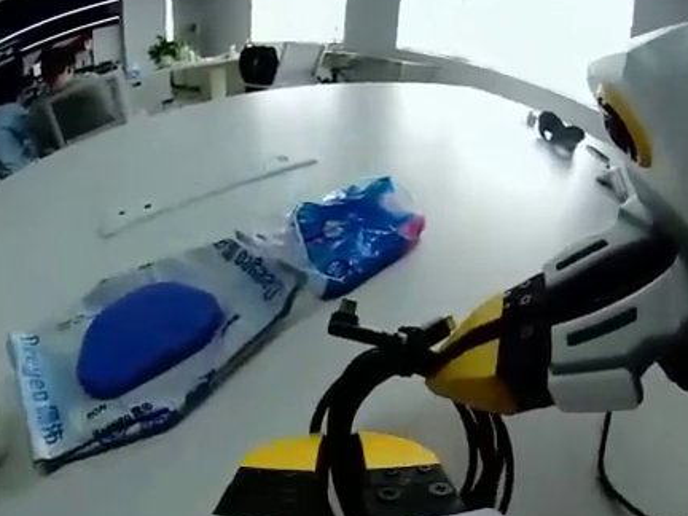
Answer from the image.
**Question:** Does the white round table at (456, 171) appear closer to the camera than the crumpled blue plastic packet at (357, 231) in this picture?
**Answer:** no

**Question:** In this image, which is closer: the point at (147, 244) or the point at (241, 62)?
**Answer:** Of the point at (241, 62) and the point at (147, 244), the one nearer the lens is the point at (147, 244).

**Question:** how much deeper in the frame is the point at (529, 54) than the white flat strip at (204, 196)
**Answer:** The depth gap between the white flat strip at (204, 196) and the farther point at (529, 54) is 135.8 cm.

**Question:** How far away from the viewer does the point at (226, 91) sit?
**Answer:** Measured from the camera, the point at (226, 91) is 327.4 cm away.

**Question:** What's the straight distance from the white flat strip at (204, 196) over to the crumpled blue plastic packet at (357, 231)?
**Answer:** The segment joining the white flat strip at (204, 196) and the crumpled blue plastic packet at (357, 231) has a length of 19.5 cm.

**Question:** Between the white round table at (456, 171) and the point at (147, 244), what's the distance?
**Answer:** As the crow flies, the white round table at (456, 171) to the point at (147, 244) is 42.6 cm.

**Question:** How far would I have to move to get from the point at (241, 62) to the point at (529, 54) in a straight line?
**Answer:** The segment joining the point at (241, 62) and the point at (529, 54) has a length of 201.0 cm.

**Question:** Measured from the camera, is the point at (562, 93) farther than the point at (94, 217)?
**Answer:** yes

